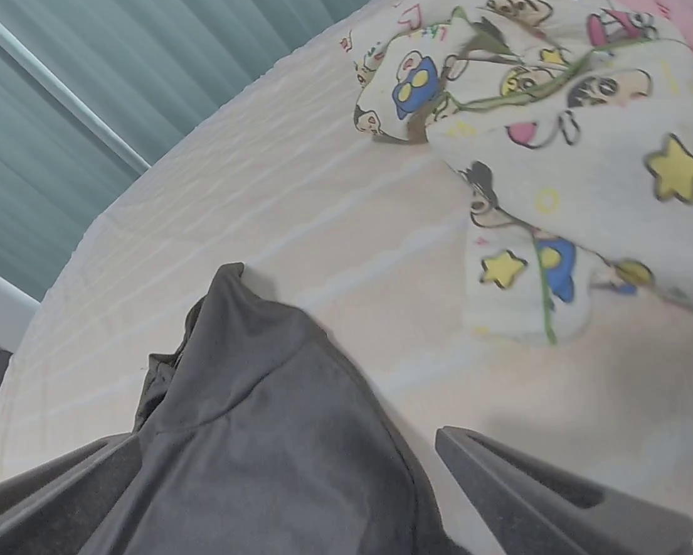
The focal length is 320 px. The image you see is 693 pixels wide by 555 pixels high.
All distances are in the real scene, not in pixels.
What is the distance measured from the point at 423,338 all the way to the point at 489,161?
0.327 ft

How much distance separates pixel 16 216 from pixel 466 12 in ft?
7.499

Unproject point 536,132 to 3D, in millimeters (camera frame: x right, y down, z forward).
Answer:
(91, -66, 138)

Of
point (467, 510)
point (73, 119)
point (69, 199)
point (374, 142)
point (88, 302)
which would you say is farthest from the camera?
point (69, 199)

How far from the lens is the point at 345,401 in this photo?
154 millimetres

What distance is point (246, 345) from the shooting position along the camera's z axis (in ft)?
0.673

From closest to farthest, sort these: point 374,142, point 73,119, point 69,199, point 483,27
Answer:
1. point 483,27
2. point 374,142
3. point 73,119
4. point 69,199

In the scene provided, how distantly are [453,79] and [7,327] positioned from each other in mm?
2748

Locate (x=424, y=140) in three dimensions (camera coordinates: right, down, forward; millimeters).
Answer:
(68, -112, 261)

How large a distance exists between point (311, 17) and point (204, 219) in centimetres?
113.3

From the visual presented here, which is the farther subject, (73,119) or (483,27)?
(73,119)

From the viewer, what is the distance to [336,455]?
0.141 meters

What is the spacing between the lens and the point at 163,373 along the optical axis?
0.713ft

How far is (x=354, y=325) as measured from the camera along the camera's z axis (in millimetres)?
195

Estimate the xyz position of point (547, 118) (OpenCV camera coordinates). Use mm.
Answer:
(95, -71, 133)

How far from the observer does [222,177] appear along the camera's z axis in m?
0.478

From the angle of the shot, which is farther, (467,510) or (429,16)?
(429,16)

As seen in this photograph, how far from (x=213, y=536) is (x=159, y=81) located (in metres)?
1.509

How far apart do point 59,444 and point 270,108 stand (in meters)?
0.664

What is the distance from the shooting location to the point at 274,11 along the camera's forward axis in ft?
3.305

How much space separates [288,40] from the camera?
1.100 metres

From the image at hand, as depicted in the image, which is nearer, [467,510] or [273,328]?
[467,510]

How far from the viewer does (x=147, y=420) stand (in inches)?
8.24
